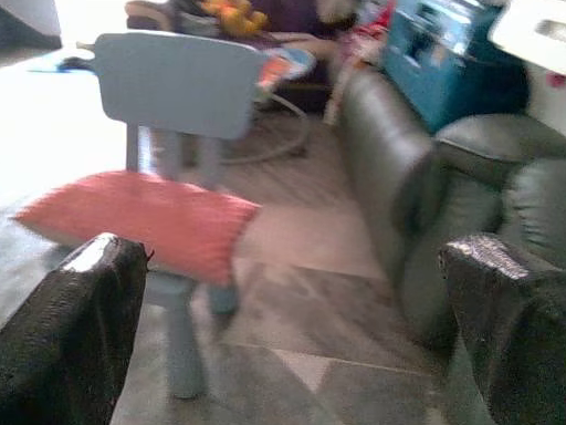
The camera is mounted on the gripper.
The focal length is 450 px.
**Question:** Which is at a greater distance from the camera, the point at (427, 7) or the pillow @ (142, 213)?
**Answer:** The point at (427, 7).

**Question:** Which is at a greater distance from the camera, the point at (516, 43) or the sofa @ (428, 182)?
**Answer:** The sofa @ (428, 182).

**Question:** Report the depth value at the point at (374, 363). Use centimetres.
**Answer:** 101.9 cm.

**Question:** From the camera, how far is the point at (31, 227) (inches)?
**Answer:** 32.9 in.

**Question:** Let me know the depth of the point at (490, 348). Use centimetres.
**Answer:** 8.4 cm.

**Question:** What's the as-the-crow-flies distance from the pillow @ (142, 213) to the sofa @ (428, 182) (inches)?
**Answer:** 21.9 in.

